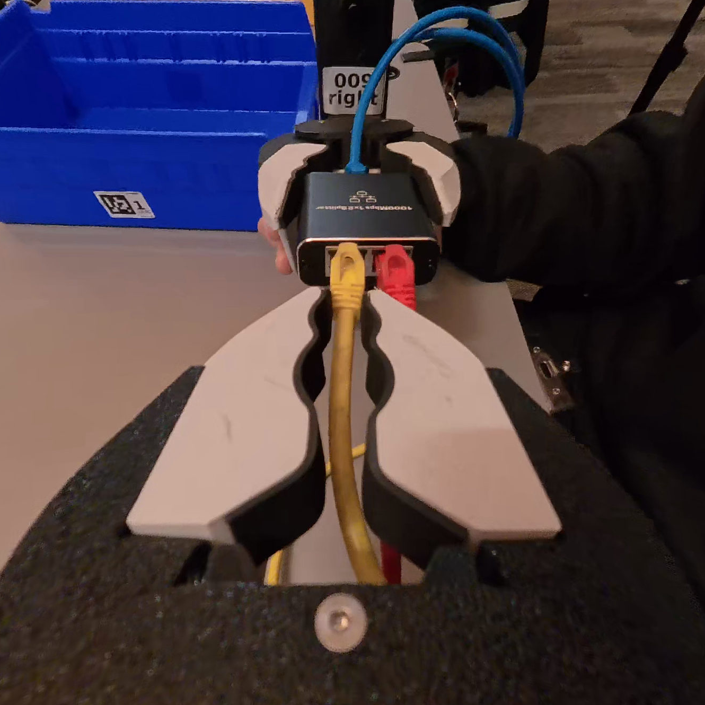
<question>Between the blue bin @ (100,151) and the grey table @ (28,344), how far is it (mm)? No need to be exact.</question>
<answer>153 millimetres</answer>
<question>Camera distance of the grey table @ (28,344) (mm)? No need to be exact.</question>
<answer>The grey table @ (28,344) sits about 316 millimetres away.</answer>
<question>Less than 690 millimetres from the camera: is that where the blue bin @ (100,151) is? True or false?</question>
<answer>true</answer>
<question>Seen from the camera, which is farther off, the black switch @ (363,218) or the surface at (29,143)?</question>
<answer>The surface at (29,143) is more distant.</answer>
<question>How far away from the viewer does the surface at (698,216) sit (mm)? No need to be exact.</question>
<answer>Around 323 millimetres.</answer>
